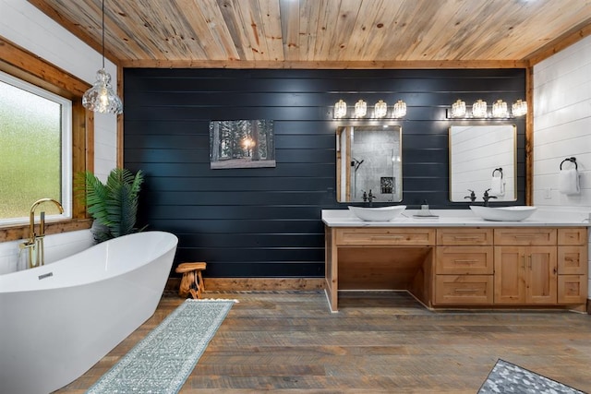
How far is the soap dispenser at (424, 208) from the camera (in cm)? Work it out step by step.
Endpoints: (413, 216), (438, 216)
True span: about 26.6 cm
Span in pixels = 438 - 413 = 25 px
Focal length: about 270 px
Depth = focal length * true span / span in pixels = 270 * 26.6 / 25 = 287.3 cm
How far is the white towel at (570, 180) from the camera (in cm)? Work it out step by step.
Endpoints: (569, 168), (569, 195)
True span: about 24.1 cm
Span in pixels = 195 - 168 = 27 px
Depth = focal length * true span / span in pixels = 270 * 24.1 / 27 = 241.0 cm
